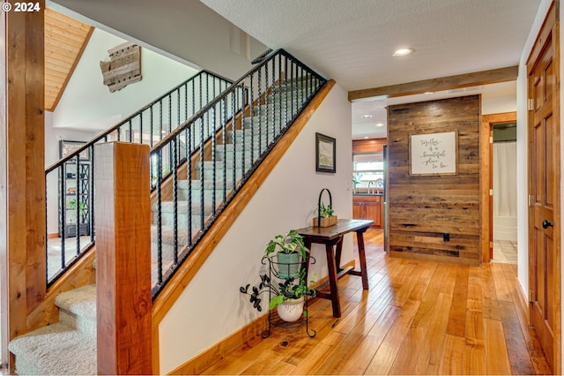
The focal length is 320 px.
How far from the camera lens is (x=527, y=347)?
223 centimetres

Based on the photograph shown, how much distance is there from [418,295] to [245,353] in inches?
78.5

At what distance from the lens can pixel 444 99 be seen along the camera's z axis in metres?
4.60

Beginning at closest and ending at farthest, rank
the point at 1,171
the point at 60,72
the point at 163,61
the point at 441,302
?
the point at 1,171 → the point at 441,302 → the point at 163,61 → the point at 60,72

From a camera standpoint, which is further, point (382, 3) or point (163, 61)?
point (163, 61)

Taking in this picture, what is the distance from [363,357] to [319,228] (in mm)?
1312

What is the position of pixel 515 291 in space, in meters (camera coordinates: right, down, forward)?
(2.45, 1.09, 3.38)

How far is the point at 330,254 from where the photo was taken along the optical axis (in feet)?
9.20

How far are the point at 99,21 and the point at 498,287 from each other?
4768 millimetres

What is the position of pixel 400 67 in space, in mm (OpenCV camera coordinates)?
(1244, -1262, 3365)

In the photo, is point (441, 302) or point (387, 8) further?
point (441, 302)

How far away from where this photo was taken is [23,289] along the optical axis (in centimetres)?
201

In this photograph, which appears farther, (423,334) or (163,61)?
(163,61)

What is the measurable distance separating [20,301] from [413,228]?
15.1ft

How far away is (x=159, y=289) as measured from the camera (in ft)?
5.80

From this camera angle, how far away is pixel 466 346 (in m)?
2.25

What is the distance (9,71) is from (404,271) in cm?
437

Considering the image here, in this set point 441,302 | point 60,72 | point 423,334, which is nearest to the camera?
point 423,334

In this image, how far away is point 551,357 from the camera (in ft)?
6.46

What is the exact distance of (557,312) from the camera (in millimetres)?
1743

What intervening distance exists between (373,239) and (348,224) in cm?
339

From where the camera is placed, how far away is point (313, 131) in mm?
3381

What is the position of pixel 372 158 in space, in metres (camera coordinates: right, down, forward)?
(2.53, -0.83, 9.00)
